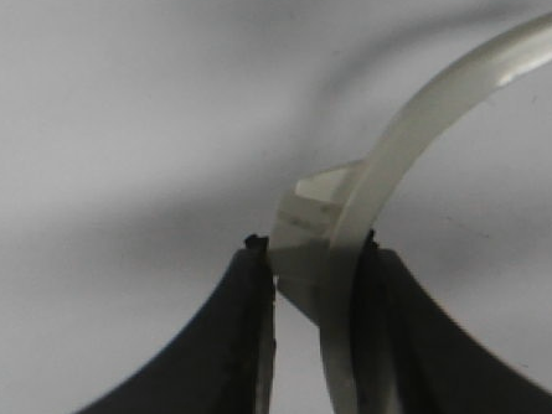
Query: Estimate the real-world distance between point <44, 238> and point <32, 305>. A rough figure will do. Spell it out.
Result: twenty-two millimetres
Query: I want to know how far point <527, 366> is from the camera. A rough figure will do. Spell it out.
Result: two hundred twelve millimetres
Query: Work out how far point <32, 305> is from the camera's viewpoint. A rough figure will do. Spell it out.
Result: one hundred ninety-six millimetres
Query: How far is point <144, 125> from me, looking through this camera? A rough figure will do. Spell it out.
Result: one hundred eighty-four millimetres
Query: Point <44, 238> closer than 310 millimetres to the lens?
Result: yes
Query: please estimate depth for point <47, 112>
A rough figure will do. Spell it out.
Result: one hundred eighty-one millimetres
